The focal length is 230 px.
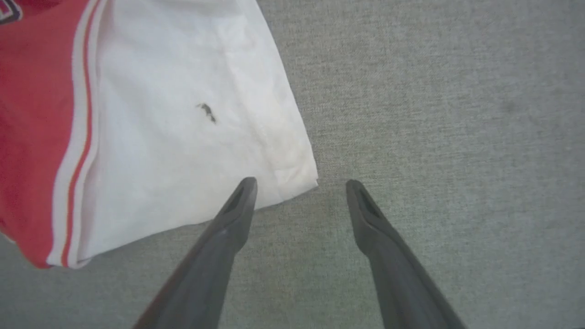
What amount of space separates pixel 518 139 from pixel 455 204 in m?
0.044

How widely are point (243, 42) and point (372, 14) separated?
0.065m

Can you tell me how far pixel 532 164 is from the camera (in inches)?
4.05

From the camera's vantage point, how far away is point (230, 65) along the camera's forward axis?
11.2cm

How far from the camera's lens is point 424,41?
10.7 cm

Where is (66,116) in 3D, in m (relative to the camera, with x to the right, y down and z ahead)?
(-0.118, -0.024, 0.111)

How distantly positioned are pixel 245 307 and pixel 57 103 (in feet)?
0.468

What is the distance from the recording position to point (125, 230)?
0.113 meters

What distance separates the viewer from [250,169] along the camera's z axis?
4.29 inches

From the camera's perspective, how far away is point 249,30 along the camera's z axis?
11.2 cm

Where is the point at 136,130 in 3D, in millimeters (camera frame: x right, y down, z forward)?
(-82, -17, 115)

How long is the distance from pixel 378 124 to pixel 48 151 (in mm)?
167

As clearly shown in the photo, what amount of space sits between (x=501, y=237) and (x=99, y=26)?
22.5cm

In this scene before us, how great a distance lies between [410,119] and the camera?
4.17 inches

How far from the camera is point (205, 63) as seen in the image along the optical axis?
0.114m

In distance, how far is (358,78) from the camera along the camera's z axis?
0.108 meters

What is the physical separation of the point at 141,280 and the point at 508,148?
0.192 meters

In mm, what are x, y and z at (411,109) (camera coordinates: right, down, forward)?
(56, -25, 106)
